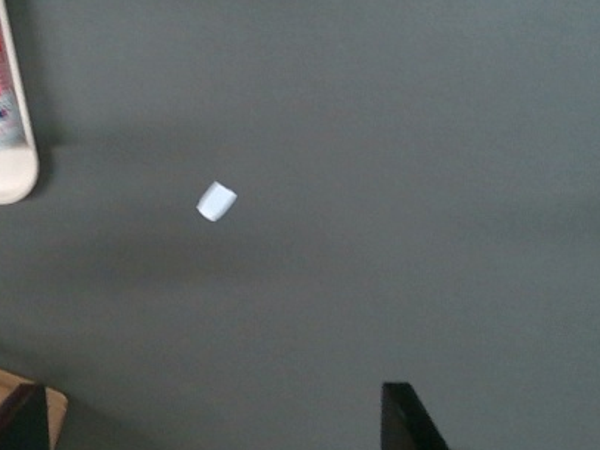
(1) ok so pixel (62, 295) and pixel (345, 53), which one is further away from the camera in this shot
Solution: Of pixel (62, 295) and pixel (345, 53), the one sitting further away is pixel (62, 295).
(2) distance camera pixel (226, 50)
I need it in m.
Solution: Looking through the camera, pixel (226, 50) is about 0.395 m away.
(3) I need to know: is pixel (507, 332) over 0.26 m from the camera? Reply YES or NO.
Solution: YES.
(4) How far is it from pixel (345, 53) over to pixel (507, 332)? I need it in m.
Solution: As the crow flies, pixel (345, 53) to pixel (507, 332) is 0.258 m.
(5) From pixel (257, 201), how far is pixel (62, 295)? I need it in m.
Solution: The direct distance between pixel (257, 201) and pixel (62, 295) works out to 0.188 m.
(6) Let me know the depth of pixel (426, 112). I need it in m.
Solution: The camera is separated from pixel (426, 112) by 0.411 m.
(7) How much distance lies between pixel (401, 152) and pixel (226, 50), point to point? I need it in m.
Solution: The real-world distance between pixel (401, 152) and pixel (226, 50) is approximately 0.147 m.
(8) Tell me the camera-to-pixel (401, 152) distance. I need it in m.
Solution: The depth of pixel (401, 152) is 0.422 m.
